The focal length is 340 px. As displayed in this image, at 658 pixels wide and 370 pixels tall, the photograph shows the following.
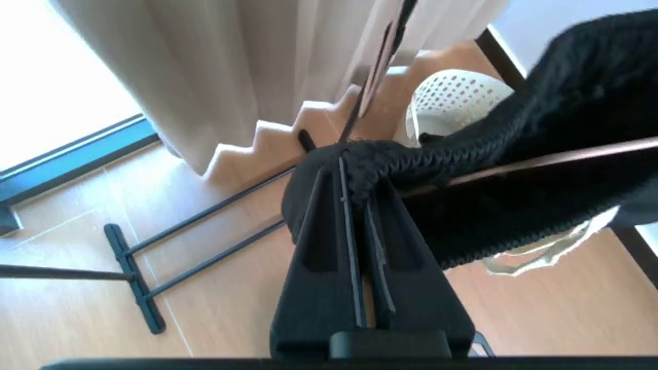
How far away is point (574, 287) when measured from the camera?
133.6 centimetres

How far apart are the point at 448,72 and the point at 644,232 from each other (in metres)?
1.025

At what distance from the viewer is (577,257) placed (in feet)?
4.501

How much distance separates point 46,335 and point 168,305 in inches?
14.63

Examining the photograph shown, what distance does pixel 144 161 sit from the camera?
49.95 inches

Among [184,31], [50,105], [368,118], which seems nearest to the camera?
[184,31]

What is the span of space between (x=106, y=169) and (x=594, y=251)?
6.478 ft

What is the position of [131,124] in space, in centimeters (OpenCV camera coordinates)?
(-71.0, -21.9, 123.5)

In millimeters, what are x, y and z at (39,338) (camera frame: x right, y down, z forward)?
(-907, 493, 1071)

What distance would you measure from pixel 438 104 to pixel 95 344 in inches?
58.52

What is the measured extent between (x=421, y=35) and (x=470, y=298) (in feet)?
3.326

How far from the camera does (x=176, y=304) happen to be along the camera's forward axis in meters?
1.143

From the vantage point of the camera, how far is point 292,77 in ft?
3.256

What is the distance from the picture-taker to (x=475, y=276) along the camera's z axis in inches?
51.30

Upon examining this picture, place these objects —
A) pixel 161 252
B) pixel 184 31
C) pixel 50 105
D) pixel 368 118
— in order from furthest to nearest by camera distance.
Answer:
1. pixel 368 118
2. pixel 161 252
3. pixel 50 105
4. pixel 184 31

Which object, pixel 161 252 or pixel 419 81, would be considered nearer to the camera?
pixel 161 252

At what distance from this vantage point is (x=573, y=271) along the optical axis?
135.5 cm

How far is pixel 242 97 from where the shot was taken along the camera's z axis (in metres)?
0.990

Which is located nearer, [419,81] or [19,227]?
[19,227]

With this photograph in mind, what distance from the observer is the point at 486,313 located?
49.79 inches

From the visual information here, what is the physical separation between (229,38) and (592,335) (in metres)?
1.634

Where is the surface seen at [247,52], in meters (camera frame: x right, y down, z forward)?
(-0.211, -0.361, 0.923)
